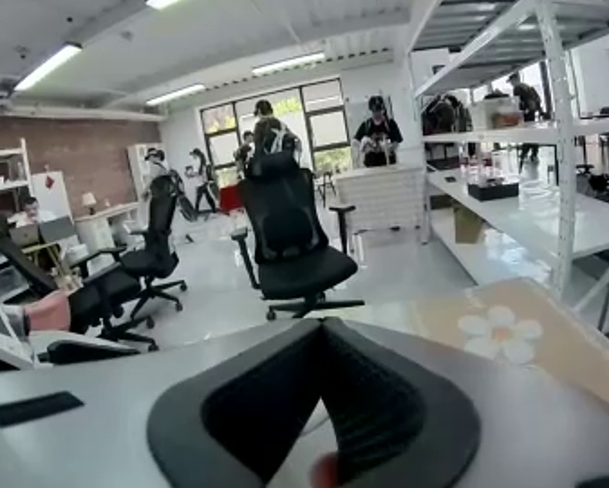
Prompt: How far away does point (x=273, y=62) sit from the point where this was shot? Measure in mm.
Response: 3540

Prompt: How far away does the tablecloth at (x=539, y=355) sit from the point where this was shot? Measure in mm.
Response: 411

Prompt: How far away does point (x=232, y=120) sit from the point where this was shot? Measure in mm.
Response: 4245

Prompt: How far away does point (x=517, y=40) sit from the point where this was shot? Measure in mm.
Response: 792

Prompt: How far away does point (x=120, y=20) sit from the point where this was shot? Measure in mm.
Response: 1787

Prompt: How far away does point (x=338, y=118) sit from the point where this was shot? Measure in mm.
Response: 4203

